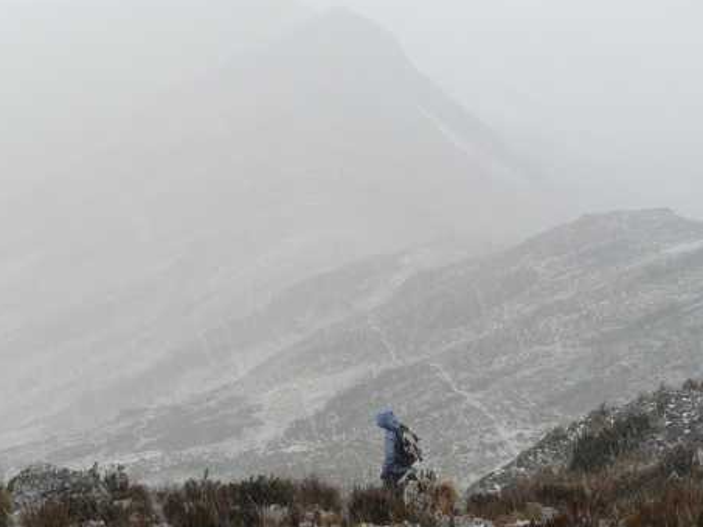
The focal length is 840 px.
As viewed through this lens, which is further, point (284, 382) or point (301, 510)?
point (284, 382)

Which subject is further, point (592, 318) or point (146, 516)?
point (592, 318)

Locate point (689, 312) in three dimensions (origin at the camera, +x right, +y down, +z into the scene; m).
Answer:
(16.60, 2.44, 41.74)

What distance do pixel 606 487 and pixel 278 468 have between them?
62.1ft

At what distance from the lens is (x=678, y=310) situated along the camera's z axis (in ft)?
139

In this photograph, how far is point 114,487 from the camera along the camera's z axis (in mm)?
14207

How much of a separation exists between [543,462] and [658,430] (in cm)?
287

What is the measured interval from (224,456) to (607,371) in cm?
1762

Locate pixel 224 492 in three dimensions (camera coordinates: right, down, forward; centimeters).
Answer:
(-208, 374, 1344)

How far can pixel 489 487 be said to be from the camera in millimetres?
19798

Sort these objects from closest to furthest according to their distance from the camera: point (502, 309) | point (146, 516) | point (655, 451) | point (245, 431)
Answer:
point (146, 516) < point (655, 451) < point (245, 431) < point (502, 309)

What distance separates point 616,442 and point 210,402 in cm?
2923

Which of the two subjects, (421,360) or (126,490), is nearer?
(126,490)

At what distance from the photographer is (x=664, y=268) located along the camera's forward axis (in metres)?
49.2

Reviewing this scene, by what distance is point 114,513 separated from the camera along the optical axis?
11544 millimetres

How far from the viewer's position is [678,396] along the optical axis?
21259mm

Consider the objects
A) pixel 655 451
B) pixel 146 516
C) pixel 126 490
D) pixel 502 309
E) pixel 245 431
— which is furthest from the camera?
pixel 502 309

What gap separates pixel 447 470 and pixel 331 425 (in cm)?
873

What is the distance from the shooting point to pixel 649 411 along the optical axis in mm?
21373

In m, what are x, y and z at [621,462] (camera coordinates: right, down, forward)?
(6.11, 4.54, 19.07)

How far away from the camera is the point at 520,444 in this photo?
32.3 meters

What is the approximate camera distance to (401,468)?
14.1 metres

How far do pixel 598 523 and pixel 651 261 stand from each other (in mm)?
43846
